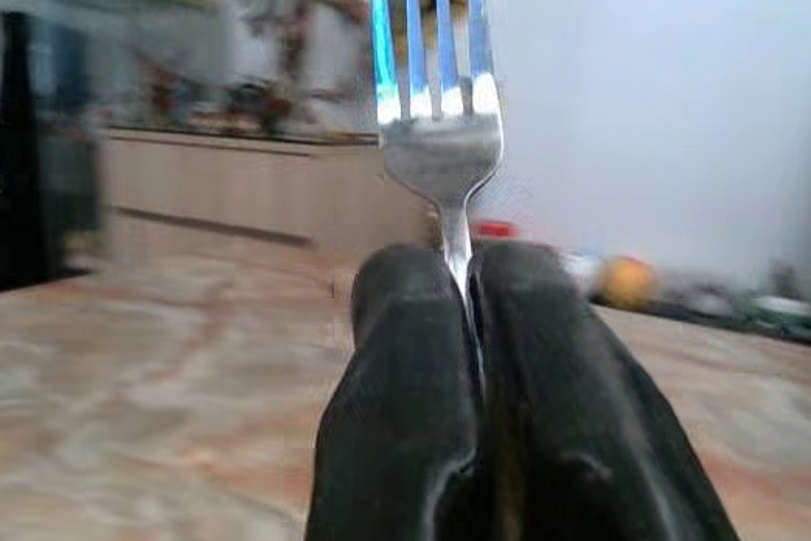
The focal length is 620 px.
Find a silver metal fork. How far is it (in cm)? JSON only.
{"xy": [443, 151], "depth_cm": 10.9}
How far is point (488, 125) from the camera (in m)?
0.111
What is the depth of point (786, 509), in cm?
41.5
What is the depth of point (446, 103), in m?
0.116
